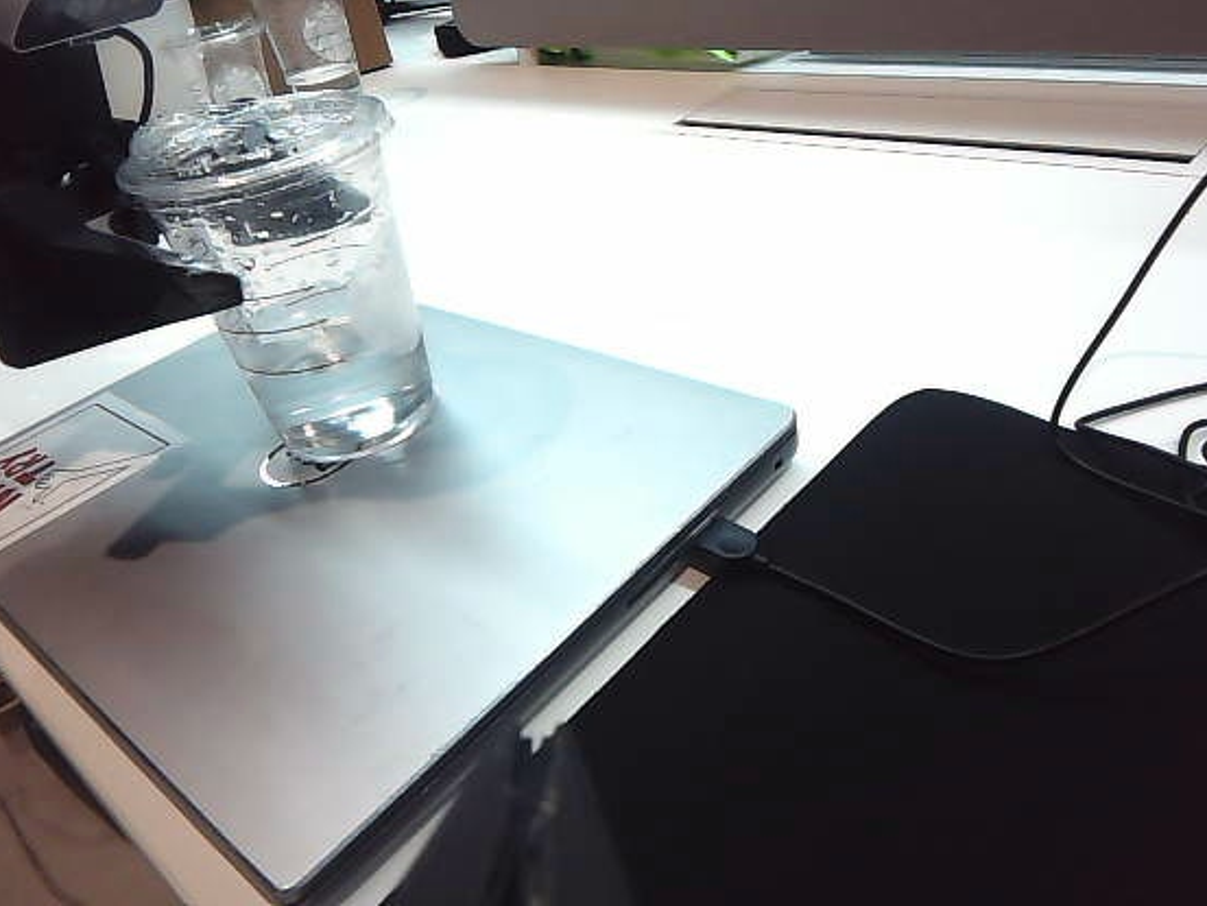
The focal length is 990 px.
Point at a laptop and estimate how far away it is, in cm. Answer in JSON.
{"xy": [302, 653], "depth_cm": 30.1}
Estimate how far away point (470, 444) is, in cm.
38.6
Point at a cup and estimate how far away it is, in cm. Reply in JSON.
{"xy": [263, 191], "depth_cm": 31.4}
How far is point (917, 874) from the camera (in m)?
0.222
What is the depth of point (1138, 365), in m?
0.389
